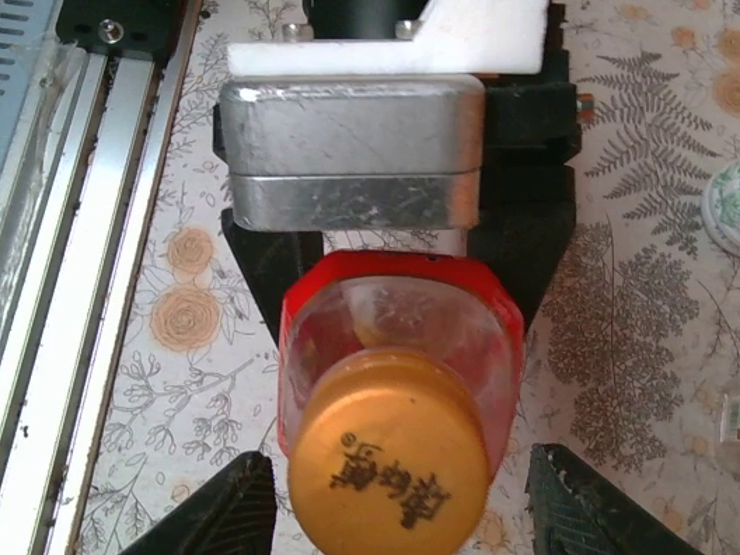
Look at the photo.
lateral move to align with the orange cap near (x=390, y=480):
left: 0.2 cm
